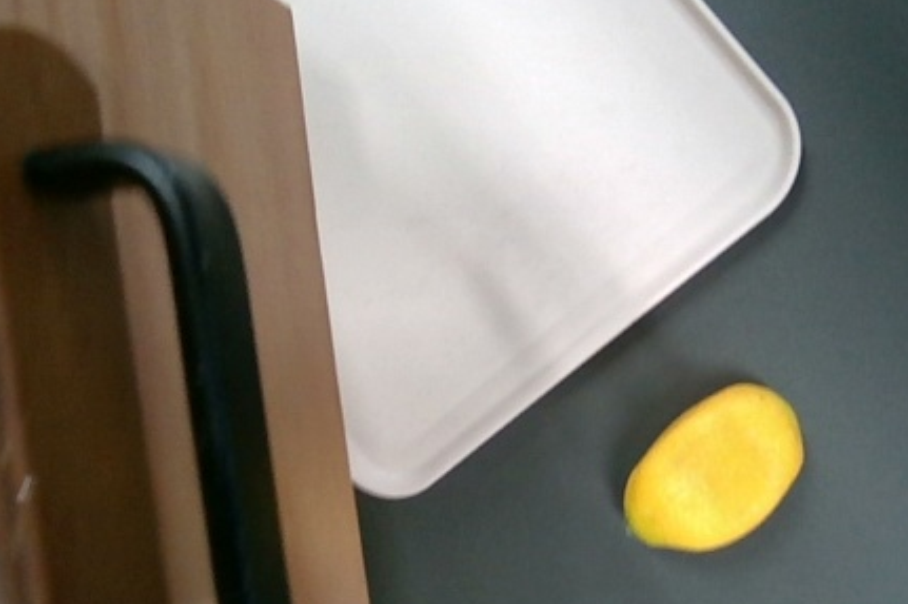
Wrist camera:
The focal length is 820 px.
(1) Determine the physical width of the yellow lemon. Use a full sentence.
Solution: Side to side, the width of the yellow lemon is about 5.3 cm.
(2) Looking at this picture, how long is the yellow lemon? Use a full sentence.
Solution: Along its longest axis, the yellow lemon measures 8.1 cm.
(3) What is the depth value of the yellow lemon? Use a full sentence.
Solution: The range from the camera to the yellow lemon is 32.3 cm.
